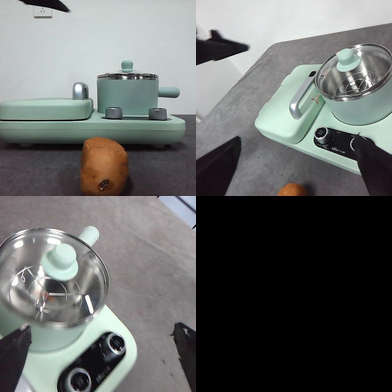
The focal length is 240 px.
Input: Please say whether the steamer at 15,323 lies to the right of the robot's hand.
A. Yes
B. No
Output: B.
Input: The steamer at 15,323 — depth?
A. 18.4 cm
B. 29.0 cm
Output: B.
